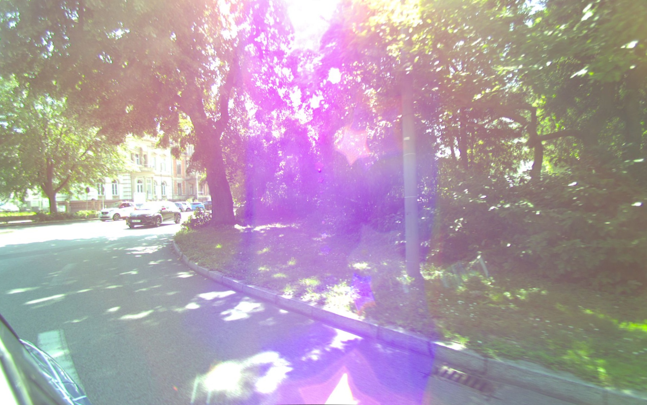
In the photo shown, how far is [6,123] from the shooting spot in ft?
85.2

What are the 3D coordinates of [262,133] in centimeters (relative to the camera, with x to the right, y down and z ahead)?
(-380, -444, 2277)

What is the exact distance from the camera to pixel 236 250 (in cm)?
899

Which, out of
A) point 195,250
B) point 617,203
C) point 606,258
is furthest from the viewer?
point 195,250

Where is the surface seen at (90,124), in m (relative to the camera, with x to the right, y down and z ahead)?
(-11.00, -3.59, 16.22)

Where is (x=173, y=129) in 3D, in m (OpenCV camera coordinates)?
(-6.78, -3.28, 15.76)

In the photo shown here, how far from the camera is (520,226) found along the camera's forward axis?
6.14 m

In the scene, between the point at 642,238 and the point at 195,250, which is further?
the point at 195,250

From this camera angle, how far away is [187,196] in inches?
2695

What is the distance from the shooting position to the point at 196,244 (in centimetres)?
1003

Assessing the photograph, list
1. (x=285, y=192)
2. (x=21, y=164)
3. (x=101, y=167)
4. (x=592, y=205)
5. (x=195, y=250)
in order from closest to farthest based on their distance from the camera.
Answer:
(x=592, y=205) → (x=195, y=250) → (x=285, y=192) → (x=21, y=164) → (x=101, y=167)

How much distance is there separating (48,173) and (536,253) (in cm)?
3669

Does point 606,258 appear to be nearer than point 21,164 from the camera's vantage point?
Yes

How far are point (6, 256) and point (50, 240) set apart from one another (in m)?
4.80

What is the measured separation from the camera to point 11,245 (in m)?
13.2

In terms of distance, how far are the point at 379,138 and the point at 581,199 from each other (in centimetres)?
494

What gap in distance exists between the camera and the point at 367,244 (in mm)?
9187

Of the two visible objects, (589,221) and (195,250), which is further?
(195,250)

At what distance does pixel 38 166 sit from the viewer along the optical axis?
2762 cm

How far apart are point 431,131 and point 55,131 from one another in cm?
3571

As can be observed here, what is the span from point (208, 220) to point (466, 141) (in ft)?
36.5

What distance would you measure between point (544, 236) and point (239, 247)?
722cm

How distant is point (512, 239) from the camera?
5849mm
